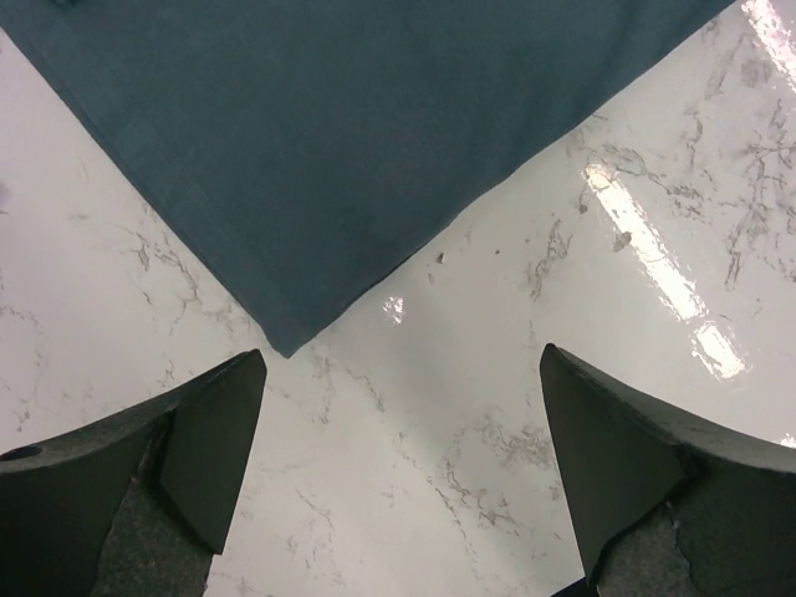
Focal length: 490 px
1. Tool tip moves 6.4 cm along its heading. Still short of the cloth seen at (305, 137) afterwards? Write 1 for yes and 0 for no.
1
2. You're trying to reach the cloth seen at (305, 137). Move left or right? Tell me briefly.
Looks like left.
